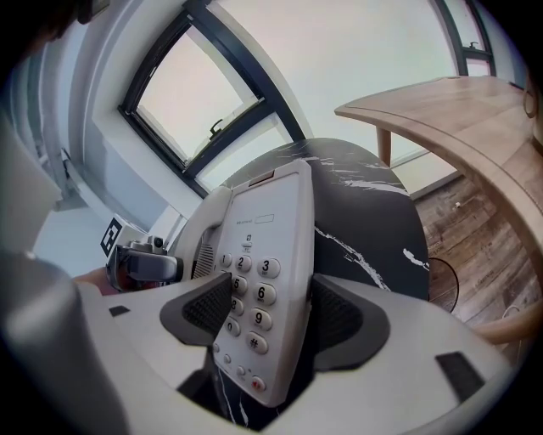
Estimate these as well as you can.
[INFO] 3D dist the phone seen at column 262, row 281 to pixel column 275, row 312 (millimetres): 23
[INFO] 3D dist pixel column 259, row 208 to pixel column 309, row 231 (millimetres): 47
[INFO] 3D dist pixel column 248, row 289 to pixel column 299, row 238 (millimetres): 56
